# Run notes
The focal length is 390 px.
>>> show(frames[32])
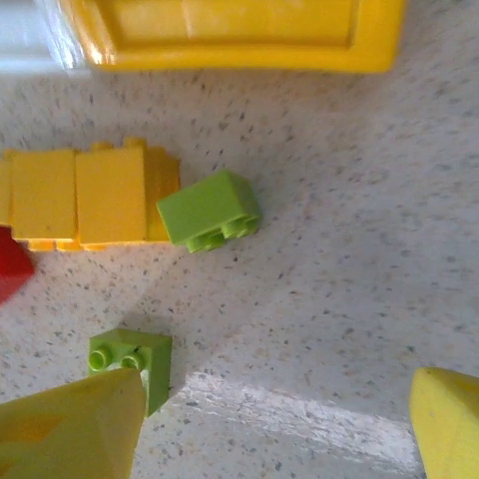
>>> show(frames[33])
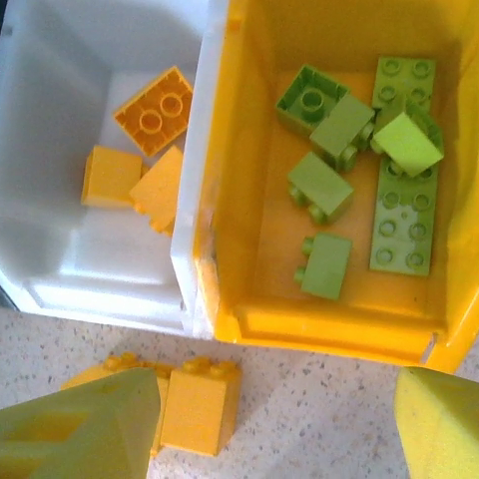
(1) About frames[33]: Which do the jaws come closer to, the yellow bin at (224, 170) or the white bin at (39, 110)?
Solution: the yellow bin
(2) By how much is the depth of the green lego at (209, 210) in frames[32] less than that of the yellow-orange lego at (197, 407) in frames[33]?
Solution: 2.2 inches
